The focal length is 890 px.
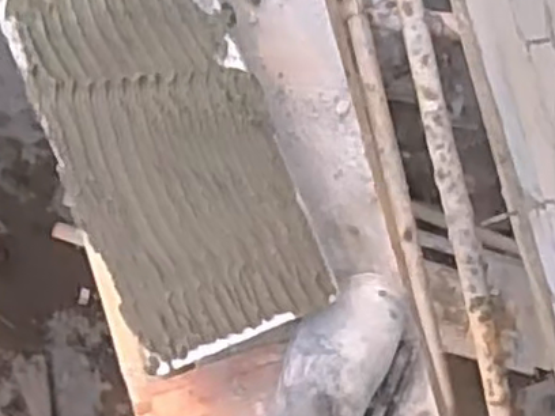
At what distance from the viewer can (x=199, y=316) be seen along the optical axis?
2.964 ft

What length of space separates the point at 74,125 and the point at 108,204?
0.082 metres

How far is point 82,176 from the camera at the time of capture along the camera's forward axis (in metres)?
0.881

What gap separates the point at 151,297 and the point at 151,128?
0.164m

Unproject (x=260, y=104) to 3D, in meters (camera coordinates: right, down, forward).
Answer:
(-0.016, -0.102, 0.871)

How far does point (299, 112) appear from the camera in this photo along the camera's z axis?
0.948m

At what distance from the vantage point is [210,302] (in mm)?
900

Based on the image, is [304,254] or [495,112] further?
[495,112]

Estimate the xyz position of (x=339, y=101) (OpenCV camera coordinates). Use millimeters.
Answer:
(66, -113, 939)

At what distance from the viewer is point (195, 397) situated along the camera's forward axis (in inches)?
39.22

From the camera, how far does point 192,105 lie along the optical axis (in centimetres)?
87.0

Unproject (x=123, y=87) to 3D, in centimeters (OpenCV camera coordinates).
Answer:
(-14.5, -11.6, 86.7)

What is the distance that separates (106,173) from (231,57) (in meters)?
0.163

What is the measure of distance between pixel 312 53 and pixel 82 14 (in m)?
0.232

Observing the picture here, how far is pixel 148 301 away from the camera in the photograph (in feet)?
2.949

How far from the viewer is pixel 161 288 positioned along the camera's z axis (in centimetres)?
89.8

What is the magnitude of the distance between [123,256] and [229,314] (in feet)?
0.386

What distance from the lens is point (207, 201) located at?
885 mm

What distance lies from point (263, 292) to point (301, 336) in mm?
77
